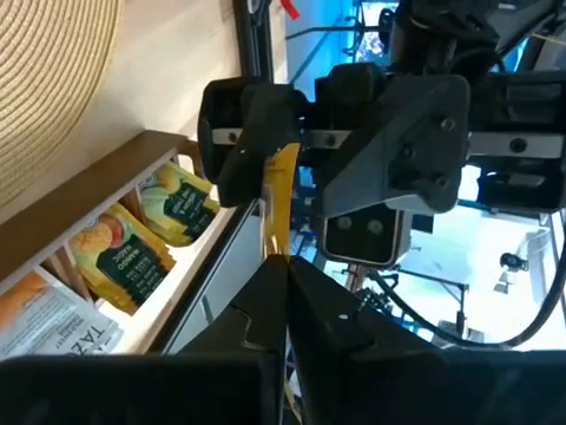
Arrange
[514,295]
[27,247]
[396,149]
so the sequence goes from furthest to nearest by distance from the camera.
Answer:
[514,295] → [27,247] → [396,149]

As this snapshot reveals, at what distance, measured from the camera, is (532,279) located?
3.581 meters

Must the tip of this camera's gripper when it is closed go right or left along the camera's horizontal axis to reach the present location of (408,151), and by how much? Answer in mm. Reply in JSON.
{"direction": "right", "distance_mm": 49}

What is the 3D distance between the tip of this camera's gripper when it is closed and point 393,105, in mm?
79

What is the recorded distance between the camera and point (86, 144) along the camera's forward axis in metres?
0.306

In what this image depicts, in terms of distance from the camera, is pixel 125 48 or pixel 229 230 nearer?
pixel 125 48

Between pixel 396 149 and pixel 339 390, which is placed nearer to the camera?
pixel 339 390

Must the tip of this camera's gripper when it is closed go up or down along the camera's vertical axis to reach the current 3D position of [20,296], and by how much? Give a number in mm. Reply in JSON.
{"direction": "down", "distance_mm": 39}

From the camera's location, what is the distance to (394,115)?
5.60 inches

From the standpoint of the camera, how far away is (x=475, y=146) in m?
0.167

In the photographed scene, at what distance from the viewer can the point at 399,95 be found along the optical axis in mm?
151

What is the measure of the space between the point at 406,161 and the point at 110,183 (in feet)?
0.767

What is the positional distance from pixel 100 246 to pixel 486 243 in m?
4.043

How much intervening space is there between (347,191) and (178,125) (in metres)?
0.342

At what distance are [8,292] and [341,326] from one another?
26.4 centimetres

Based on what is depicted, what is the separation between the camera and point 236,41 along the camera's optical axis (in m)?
0.522

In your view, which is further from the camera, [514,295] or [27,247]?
[514,295]

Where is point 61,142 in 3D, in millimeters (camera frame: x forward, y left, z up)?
(281, 169, 54)

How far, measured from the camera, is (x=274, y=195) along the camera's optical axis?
11.4cm

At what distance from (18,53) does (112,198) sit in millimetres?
113

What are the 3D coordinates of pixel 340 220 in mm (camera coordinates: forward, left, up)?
(233, -34, -5)

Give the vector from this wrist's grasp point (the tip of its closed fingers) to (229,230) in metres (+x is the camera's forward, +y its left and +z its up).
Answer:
(0.494, 0.088, -0.010)

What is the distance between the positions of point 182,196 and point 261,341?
30.7cm

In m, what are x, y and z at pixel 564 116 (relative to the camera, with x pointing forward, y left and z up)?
(0.158, -0.111, 0.038)

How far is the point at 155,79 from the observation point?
14.63 inches

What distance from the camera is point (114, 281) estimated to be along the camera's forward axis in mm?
281

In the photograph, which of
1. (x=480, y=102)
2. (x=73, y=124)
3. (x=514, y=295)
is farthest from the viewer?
(x=514, y=295)
